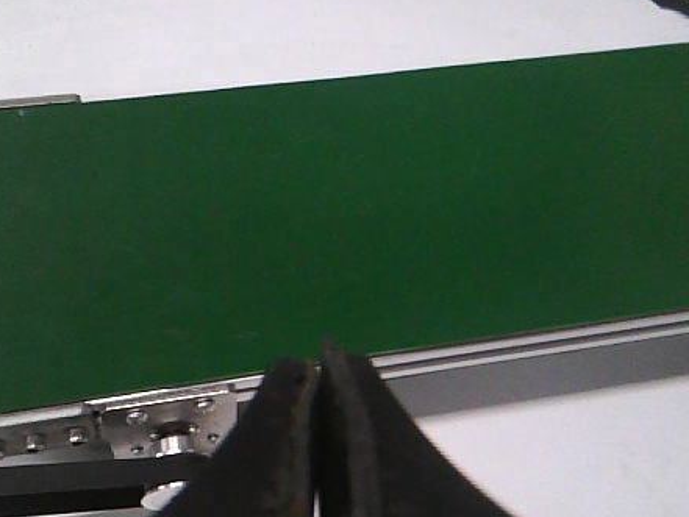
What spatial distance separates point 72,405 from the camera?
10.74 inches

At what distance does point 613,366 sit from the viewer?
0.368 m

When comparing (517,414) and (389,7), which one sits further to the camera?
(389,7)

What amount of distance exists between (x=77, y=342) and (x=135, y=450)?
0.162 feet

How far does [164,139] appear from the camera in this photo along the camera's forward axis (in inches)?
13.54

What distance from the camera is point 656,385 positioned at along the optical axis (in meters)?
0.380

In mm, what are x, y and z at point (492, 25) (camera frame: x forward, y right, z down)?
(514, 99, -156)

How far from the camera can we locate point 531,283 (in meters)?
0.320

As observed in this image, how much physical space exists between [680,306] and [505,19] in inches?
10.58

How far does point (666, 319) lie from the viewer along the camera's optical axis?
32.1 cm

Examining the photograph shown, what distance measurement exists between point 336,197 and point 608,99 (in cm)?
15.0

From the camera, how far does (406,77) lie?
37.8 centimetres

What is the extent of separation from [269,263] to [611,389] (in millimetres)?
181

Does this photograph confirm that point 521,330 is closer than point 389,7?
Yes

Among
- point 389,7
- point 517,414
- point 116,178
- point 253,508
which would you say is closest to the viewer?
point 253,508

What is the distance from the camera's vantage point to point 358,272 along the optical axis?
1.034 ft

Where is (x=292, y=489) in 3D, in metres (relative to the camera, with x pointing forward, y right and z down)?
(0.080, -0.005, 0.024)

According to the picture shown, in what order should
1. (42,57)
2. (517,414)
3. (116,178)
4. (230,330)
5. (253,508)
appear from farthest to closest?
(42,57) > (517,414) > (116,178) > (230,330) > (253,508)

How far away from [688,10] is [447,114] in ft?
0.879

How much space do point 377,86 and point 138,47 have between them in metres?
0.183

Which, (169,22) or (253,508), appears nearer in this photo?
(253,508)

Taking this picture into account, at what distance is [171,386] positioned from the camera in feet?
0.924

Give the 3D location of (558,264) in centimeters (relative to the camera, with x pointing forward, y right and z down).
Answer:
(32.6, 8.9, 0.2)
